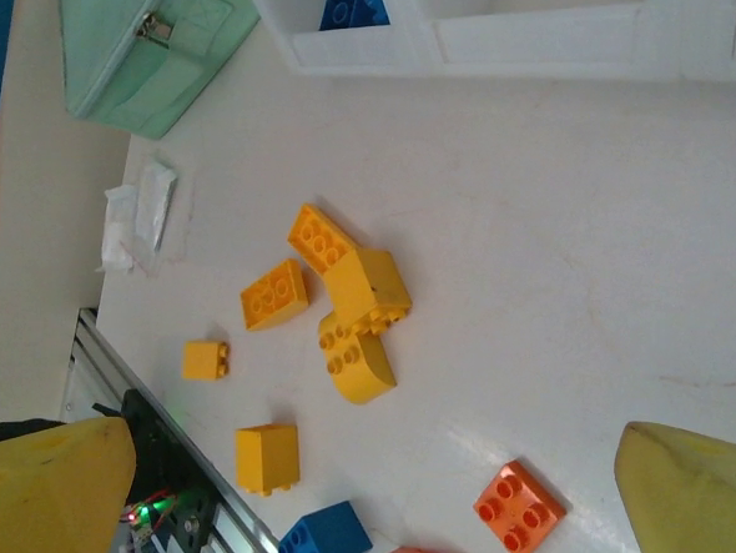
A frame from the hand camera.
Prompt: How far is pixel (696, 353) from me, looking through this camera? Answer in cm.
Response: ~19.1 cm

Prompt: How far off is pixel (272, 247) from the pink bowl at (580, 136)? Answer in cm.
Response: Not in this picture

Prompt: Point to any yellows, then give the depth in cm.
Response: (346, 300), 28.2 cm

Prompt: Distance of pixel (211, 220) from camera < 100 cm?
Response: Yes

